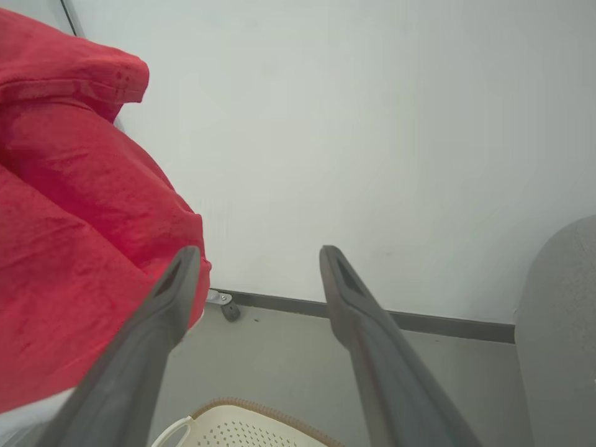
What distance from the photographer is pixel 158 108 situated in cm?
72.9

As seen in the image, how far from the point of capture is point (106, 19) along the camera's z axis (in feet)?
2.162

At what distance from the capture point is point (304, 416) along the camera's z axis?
1.949 feet

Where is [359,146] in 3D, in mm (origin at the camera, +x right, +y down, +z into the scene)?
(113, -143, 591)

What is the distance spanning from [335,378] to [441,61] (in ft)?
2.052

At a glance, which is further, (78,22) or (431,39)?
(78,22)

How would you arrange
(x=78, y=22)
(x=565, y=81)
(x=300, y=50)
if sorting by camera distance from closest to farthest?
(x=565, y=81), (x=300, y=50), (x=78, y=22)

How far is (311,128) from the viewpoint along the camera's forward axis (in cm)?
61.0

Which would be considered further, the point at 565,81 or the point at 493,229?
the point at 493,229

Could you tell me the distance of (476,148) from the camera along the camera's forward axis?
0.523 m

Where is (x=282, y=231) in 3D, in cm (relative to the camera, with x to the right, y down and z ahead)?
(-4.0, 2.0, 75.3)

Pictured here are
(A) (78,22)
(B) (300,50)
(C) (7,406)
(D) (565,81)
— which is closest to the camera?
(C) (7,406)

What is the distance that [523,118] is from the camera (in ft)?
1.582

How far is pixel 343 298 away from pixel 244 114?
628mm

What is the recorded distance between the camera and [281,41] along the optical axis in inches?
21.93

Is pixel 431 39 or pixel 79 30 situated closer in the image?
pixel 431 39

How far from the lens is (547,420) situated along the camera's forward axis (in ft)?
1.127

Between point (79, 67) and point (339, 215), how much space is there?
558mm

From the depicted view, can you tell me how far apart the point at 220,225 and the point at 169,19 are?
0.463 metres

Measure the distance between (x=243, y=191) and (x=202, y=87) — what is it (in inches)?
9.42

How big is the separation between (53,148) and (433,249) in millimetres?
624

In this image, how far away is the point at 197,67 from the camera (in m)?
0.640

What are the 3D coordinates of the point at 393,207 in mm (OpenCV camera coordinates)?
(185, -32, 618)
